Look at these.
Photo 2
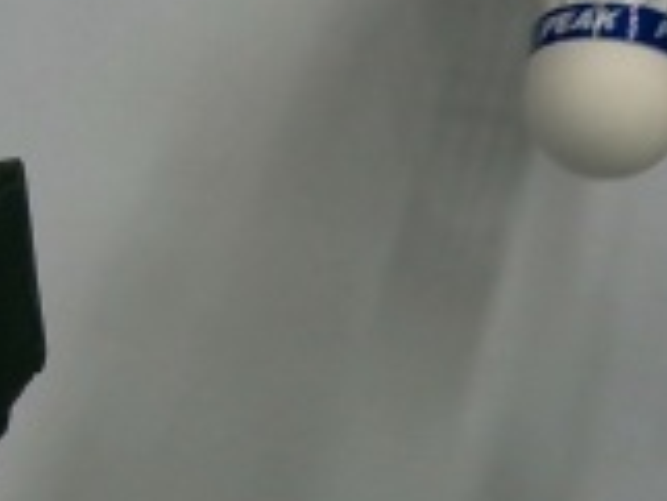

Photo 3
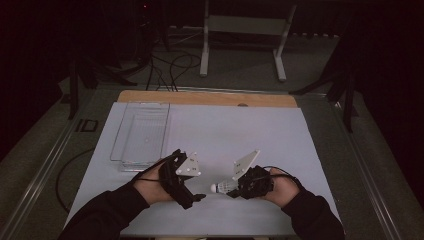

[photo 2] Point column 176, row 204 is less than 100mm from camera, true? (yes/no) No.
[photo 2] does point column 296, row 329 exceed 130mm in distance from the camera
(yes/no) Yes.
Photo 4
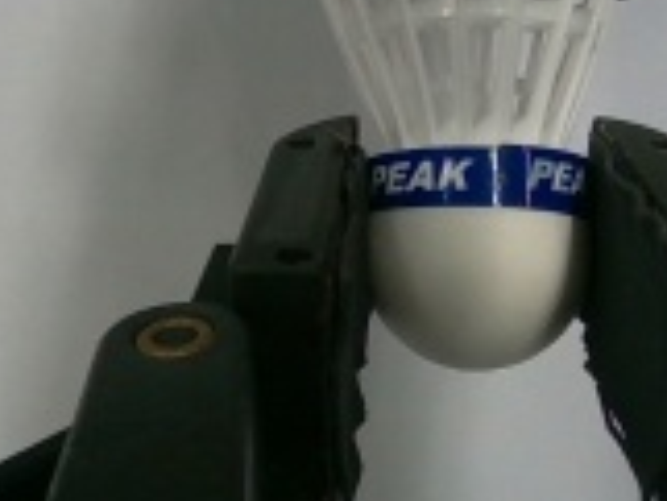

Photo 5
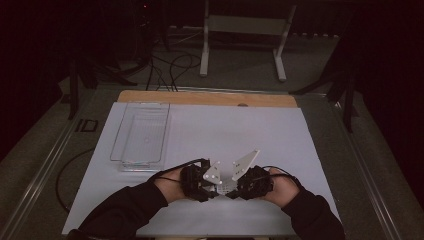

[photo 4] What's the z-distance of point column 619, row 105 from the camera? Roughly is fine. It's roughly 197mm from the lens.
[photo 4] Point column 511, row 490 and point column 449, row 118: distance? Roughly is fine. 125mm or so.
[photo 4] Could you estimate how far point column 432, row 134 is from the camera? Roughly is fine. Depth: 83mm.
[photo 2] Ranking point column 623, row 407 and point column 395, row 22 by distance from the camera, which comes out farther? Point column 395, row 22, it's more distant.
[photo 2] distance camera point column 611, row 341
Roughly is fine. It's roughly 213mm from the lens.
